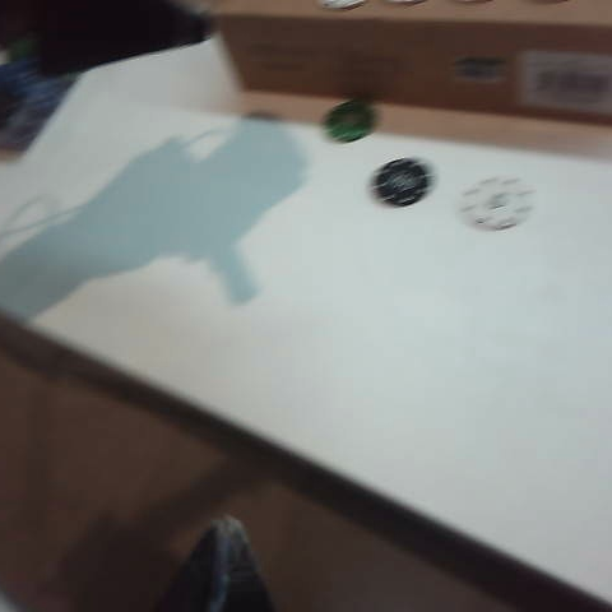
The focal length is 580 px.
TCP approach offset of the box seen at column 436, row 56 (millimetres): 328
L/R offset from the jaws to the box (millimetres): right by 100
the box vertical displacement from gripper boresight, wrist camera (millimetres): up by 24
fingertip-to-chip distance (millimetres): 365
